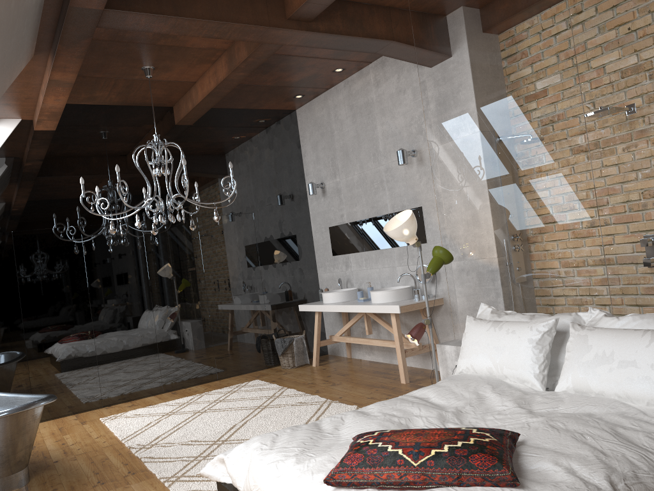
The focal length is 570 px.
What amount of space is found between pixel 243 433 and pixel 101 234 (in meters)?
3.07

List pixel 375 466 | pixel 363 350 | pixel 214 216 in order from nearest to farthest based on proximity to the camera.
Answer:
pixel 375 466, pixel 214 216, pixel 363 350

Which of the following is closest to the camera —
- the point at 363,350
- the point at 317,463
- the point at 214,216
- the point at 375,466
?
the point at 375,466

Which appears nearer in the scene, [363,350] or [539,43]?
[539,43]

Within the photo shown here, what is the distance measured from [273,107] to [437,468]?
20.0ft

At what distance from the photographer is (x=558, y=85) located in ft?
11.9

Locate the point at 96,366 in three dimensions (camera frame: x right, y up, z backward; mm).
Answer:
(-2518, -1320, -6178)

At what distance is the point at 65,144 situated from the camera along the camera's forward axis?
245 inches

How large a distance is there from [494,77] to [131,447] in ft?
12.9

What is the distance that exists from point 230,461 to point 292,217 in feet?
16.0

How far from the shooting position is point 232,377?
22.8 ft

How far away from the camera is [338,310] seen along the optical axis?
6278 mm

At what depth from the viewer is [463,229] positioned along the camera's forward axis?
4444mm

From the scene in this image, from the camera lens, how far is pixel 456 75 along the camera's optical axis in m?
4.35

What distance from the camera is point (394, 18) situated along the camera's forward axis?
4893 millimetres

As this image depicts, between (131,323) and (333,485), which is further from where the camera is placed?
(131,323)

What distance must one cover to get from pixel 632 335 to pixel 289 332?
5.05 m

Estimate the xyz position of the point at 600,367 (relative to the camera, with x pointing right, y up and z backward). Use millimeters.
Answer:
(1392, -620, -2887)

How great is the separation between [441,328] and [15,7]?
4.42m

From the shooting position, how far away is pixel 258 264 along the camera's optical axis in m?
7.27

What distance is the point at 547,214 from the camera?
12.4 feet

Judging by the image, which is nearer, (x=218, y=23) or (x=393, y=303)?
(x=218, y=23)

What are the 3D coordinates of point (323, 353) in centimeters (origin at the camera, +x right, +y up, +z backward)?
(-5, -146, -765)
